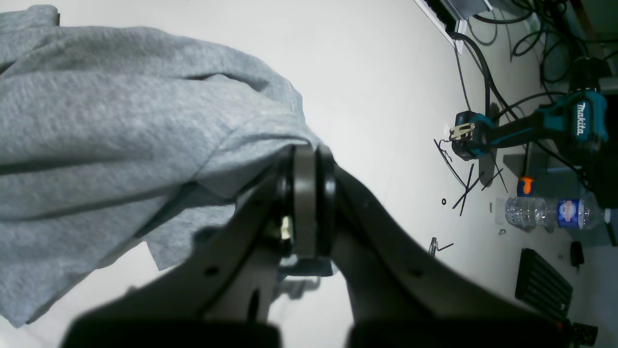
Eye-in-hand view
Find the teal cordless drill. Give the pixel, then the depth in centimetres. (x=530, y=126), 39.0 cm
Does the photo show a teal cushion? Nope
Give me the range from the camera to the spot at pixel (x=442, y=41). 46.3 cm
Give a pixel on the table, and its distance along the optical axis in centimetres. (x=376, y=73), 36.9 cm
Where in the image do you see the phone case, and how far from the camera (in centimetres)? Not in this picture
